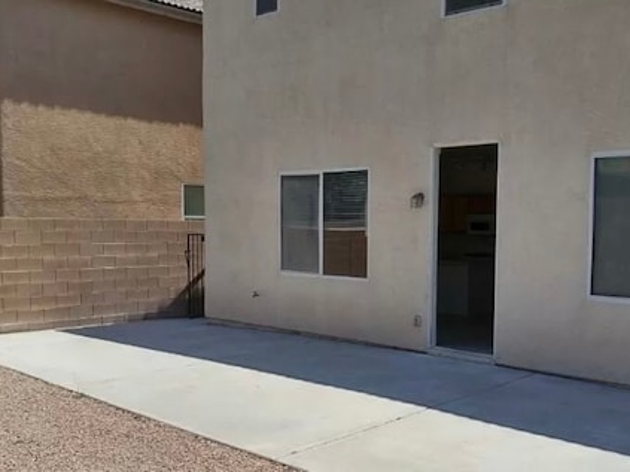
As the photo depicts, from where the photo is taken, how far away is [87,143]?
1374 centimetres

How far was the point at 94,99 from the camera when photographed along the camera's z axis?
13818 mm

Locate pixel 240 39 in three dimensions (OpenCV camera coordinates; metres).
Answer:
(-1.21, -3.25, 10.57)

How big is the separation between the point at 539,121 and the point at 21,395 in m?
6.20

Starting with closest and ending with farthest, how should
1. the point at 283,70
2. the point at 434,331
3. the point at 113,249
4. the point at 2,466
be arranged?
the point at 2,466 → the point at 434,331 → the point at 283,70 → the point at 113,249

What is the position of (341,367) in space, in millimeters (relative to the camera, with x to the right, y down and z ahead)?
(329, 1581, 7595)

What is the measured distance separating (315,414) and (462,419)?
1.33 m

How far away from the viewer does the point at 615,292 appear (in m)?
6.41

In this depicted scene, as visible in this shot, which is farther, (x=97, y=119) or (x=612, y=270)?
(x=97, y=119)

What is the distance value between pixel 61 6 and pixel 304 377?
10119 mm

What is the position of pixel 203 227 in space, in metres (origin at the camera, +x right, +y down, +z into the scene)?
(-2.19, -0.18, 12.78)

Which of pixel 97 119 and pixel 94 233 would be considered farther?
pixel 97 119

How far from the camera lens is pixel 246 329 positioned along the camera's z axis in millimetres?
10573

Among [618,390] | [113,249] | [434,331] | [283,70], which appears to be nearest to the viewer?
[618,390]

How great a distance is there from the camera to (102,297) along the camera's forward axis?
11480 mm

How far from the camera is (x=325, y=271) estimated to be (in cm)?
938

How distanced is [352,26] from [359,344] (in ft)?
14.7

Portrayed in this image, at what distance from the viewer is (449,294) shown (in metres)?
11.3

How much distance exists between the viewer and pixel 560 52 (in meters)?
6.67

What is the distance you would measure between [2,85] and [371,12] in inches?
309

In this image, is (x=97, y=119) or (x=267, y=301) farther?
(x=97, y=119)

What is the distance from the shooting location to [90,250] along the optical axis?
11298mm

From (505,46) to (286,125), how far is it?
12.4ft
